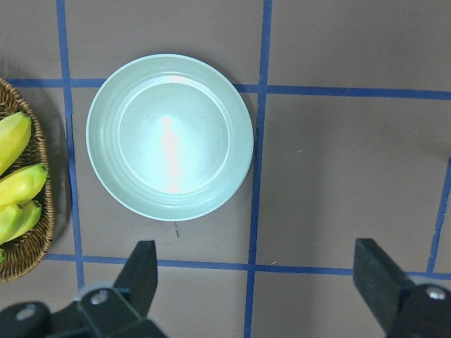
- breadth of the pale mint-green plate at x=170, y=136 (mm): 196
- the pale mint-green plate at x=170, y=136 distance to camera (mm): 405
